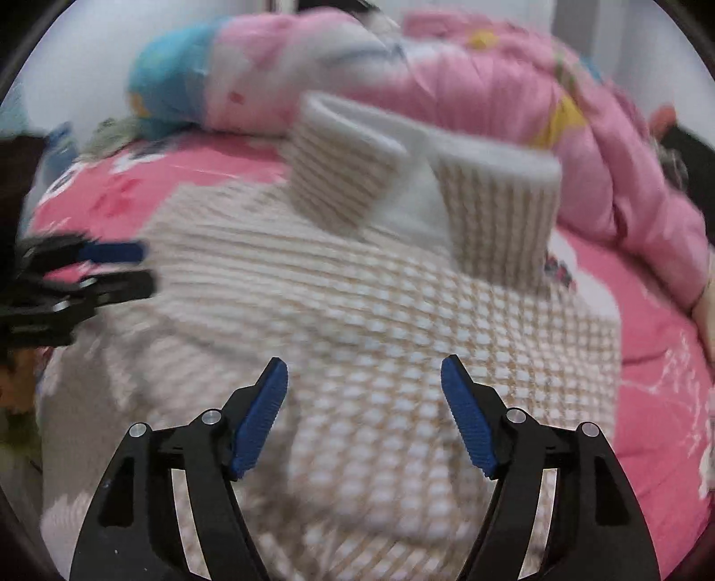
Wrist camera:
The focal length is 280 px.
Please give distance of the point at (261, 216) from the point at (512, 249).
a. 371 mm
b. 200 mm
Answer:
b
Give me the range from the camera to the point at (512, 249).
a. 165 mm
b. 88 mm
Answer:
a
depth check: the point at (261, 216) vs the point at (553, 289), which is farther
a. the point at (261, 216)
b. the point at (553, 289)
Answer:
a
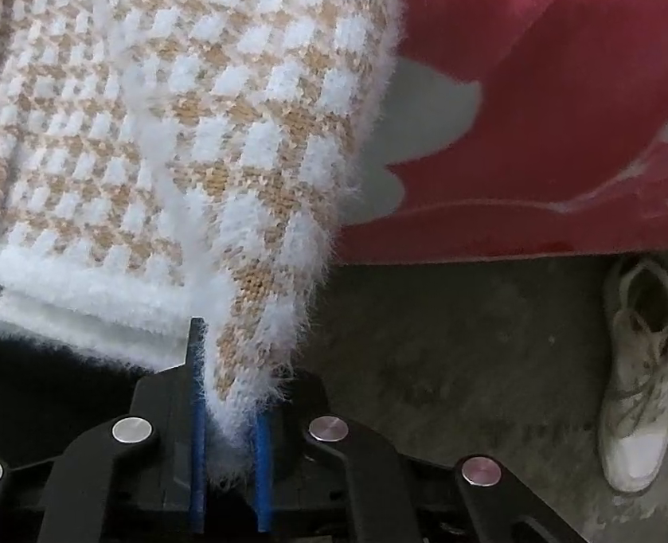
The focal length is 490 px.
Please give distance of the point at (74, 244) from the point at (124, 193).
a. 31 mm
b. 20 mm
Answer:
b
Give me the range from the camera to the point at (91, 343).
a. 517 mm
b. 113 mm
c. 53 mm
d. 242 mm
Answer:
b
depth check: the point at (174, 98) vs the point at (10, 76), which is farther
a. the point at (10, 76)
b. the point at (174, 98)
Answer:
a
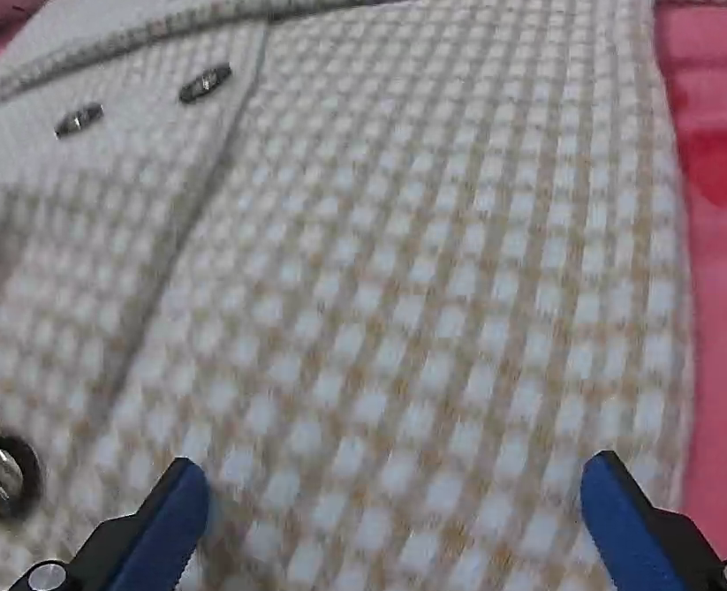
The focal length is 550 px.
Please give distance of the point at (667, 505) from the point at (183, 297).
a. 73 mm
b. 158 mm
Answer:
b
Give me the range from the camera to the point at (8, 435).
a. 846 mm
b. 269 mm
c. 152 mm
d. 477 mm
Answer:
c
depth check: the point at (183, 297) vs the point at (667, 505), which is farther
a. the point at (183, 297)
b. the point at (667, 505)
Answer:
a
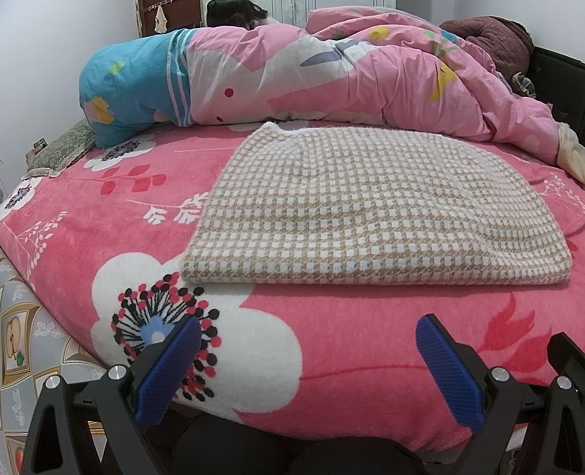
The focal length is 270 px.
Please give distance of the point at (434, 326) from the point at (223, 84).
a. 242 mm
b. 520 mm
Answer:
b
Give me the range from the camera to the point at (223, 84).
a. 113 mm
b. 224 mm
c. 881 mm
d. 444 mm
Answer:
d
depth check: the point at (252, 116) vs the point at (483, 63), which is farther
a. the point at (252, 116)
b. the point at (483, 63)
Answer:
b
